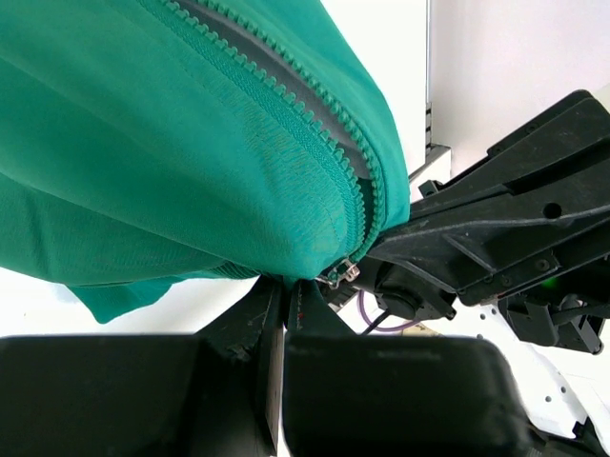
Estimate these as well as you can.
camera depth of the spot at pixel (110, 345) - 34 millimeters
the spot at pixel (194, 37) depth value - 90 millimeters
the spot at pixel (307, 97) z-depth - 97 millimeters
